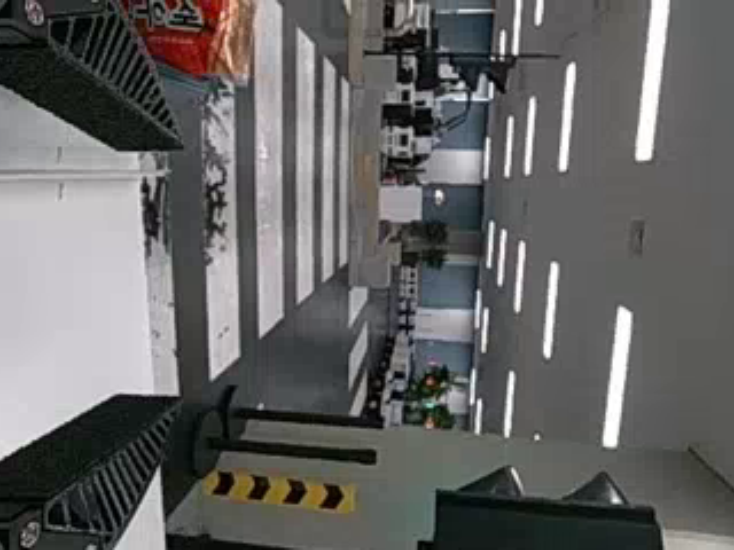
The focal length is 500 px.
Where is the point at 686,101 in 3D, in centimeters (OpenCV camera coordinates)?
(204.9, -111.1, 318.8)

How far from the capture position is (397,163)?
394.62 inches

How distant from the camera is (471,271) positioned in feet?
47.090

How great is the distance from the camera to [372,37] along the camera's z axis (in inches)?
252.16

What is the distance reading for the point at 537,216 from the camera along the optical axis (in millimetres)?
7427

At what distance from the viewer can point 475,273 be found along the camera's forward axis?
47.081 feet

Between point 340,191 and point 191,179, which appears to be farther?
point 340,191

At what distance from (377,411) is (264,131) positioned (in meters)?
7.141

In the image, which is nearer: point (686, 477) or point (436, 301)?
point (686, 477)

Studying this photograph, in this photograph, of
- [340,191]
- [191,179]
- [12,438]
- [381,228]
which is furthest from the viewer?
[381,228]

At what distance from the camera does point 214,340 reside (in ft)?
8.564

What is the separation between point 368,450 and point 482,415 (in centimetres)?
1051.2

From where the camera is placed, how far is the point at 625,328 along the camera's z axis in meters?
3.995

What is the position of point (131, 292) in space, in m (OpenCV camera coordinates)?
(-0.295, 0.022, 0.618)

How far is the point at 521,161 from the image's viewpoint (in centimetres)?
899.0

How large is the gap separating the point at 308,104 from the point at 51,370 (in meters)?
4.080

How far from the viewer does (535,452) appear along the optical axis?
9.531 ft

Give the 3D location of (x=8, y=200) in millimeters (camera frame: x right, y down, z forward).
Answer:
(-317, -66, 429)

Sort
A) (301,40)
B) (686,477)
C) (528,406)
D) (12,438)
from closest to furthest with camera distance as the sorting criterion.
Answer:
(12,438), (686,477), (301,40), (528,406)

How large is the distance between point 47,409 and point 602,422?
15.646ft

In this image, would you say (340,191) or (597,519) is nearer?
(597,519)

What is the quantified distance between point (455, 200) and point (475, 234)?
1.143m

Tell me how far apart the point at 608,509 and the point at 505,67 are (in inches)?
217.82
